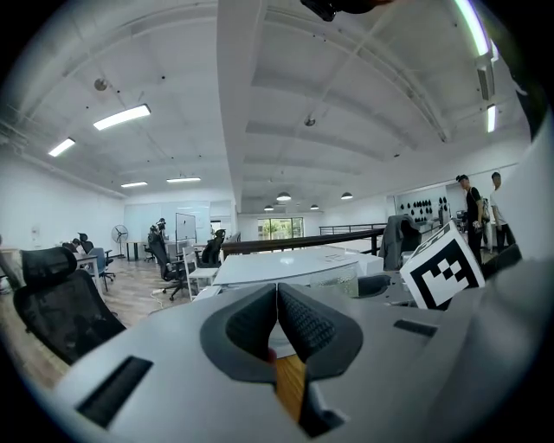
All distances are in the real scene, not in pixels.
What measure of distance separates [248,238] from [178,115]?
21.235 feet

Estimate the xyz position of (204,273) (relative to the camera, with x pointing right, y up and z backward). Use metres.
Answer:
(-1.439, -1.060, -2.307)

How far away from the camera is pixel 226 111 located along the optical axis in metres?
1.046

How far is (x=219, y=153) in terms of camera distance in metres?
4.816

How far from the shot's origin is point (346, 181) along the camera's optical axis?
23.878 ft

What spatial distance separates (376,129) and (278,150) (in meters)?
3.779

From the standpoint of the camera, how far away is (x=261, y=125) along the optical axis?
11.546 feet

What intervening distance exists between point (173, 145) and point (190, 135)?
3.153 feet

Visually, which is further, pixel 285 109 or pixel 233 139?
pixel 285 109

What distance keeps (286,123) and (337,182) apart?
526.2 cm

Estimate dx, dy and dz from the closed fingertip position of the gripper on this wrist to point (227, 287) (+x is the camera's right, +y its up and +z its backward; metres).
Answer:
(-0.126, -0.106, -0.170)

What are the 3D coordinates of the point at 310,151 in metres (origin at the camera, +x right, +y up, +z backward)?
(1.391, 2.905, -5.069)

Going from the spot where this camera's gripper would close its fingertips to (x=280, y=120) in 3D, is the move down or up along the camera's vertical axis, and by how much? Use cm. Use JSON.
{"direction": "up", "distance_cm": 306.5}

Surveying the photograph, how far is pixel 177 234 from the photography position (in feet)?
15.560

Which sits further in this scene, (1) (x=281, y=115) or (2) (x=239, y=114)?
(1) (x=281, y=115)

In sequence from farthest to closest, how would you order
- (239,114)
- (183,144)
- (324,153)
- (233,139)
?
(324,153) > (183,144) > (233,139) > (239,114)

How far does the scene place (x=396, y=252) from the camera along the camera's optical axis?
4.266ft

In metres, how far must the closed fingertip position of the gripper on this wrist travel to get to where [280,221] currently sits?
7.738

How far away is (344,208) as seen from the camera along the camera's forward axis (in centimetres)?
751.1

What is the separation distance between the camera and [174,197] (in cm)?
574.3

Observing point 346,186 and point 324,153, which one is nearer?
point 324,153

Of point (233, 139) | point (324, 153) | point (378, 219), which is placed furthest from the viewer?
point (378, 219)

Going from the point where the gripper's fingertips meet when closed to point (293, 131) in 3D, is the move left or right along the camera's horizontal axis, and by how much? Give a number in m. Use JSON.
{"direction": "right", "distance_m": 0.545}

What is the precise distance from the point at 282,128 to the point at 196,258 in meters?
4.596

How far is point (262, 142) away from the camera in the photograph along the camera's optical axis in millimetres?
4366

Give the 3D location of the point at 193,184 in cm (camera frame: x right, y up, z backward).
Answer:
(-443.2, 190.5, -613.0)

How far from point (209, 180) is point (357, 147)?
725.1 cm
